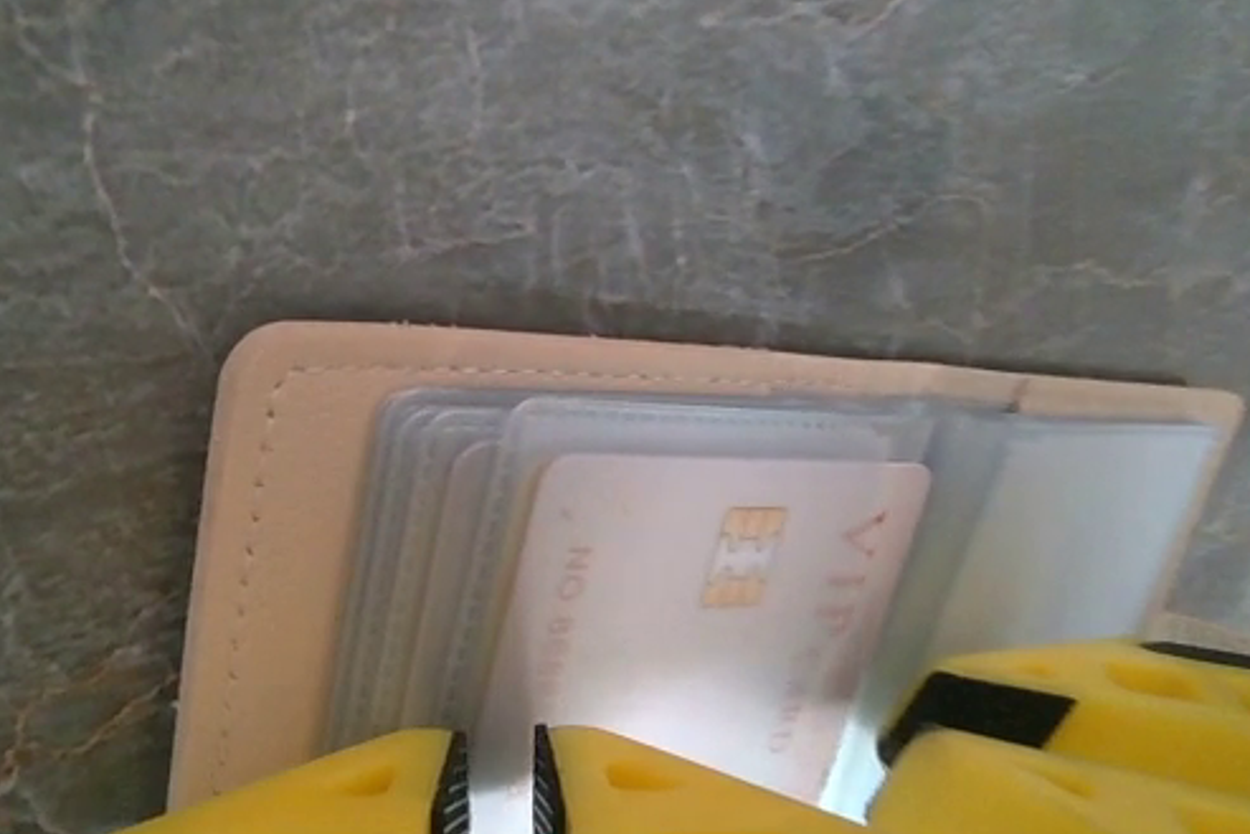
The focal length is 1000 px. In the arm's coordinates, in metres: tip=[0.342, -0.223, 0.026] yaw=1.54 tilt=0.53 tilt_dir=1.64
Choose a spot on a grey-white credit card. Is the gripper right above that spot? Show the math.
Grey-white credit card: pixel (703, 604)
Going straight down, the gripper lands at: (459, 724)
Gap right in the image ≈ 0.030 m
Gap up in the image ≈ 0.004 m
Image right, in the arm's axes = (cos(yaw), sin(yaw)) = (cos(1.54), sin(1.54)) = (0.031, 1.000)
Image up, in the arm's axes = (-sin(yaw), cos(yaw)) = (-1.000, 0.031)
Move = gap right × image right + gap up × image up = 0.030 × (0.031, 1.000) + 0.004 × (-1.000, 0.031) = (-0.003, 0.030) m
Target = tip + move = (0.342, -0.223) + (-0.003, 0.030) = (0.339, -0.193) m
Length of the move = √((-0.003)² + 0.030²) = 0.030 m
Lined up (within 0.02 m)? 0.030 ≥ 0.02, so no
